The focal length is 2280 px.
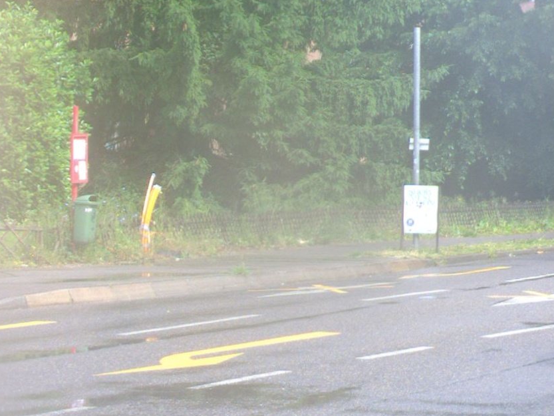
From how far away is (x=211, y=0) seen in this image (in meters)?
46.9

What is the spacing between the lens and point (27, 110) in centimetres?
4417

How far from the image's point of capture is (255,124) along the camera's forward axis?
4767 centimetres

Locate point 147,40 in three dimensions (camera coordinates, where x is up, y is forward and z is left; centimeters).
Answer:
(361, 4945, 280)

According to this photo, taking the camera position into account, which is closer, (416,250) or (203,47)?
(416,250)

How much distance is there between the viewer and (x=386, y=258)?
38.9m

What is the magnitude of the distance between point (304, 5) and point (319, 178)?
3.70 m

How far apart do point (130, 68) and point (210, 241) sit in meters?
9.19

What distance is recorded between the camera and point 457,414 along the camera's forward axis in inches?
587

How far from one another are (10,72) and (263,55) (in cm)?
555

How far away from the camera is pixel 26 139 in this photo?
44009mm

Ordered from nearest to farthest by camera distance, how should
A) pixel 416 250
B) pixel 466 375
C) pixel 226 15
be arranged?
pixel 466 375 < pixel 416 250 < pixel 226 15

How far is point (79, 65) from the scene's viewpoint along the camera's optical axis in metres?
45.4

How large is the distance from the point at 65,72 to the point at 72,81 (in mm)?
225

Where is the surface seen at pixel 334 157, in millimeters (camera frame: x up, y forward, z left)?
(1073, 48680, -1230)

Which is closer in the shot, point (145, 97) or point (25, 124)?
point (25, 124)

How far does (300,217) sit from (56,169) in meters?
4.86

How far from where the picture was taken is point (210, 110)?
46.7 meters

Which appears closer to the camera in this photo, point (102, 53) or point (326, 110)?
point (102, 53)

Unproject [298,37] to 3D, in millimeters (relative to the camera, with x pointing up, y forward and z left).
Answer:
(3540, 47770, -451)

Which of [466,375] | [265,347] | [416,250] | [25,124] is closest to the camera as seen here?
[466,375]

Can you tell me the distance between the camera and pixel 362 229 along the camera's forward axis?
44.1 meters

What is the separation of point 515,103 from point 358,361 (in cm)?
5038
